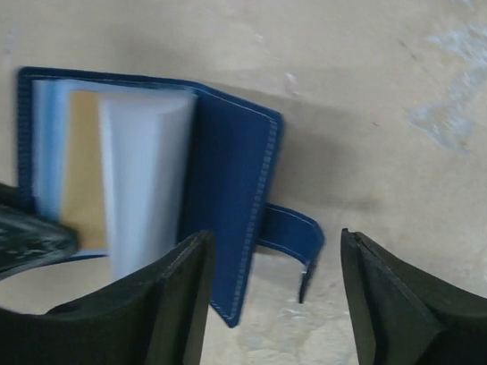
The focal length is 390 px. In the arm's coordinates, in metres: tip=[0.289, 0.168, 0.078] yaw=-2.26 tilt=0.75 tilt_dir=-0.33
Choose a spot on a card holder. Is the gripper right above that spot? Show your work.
Card holder: pixel (236, 128)
Where the gripper would land: (319, 189)
Error right in the picture: about -0.034 m
Error up in the picture: about 0.035 m
Picture right, in the arm's axes = (cos(yaw), sin(yaw)) = (cos(-2.26), sin(-2.26)) = (-0.636, -0.772)
Picture up, in the arm's axes = (-sin(yaw), cos(yaw)) = (0.772, -0.636)
Move = error right * picture right + error up * picture up = -0.034 * (-0.636, -0.772) + 0.035 * (0.772, -0.636) = (0.049, 0.004) m
Goal = tip + move = (0.289, 0.168) + (0.049, 0.004) = (0.338, 0.172) m
Distance to move = sqrt(0.049^2 + 0.004^2) = 0.049 m
Lined up (within 0.02 m)? 0.049 >= 0.02, so no
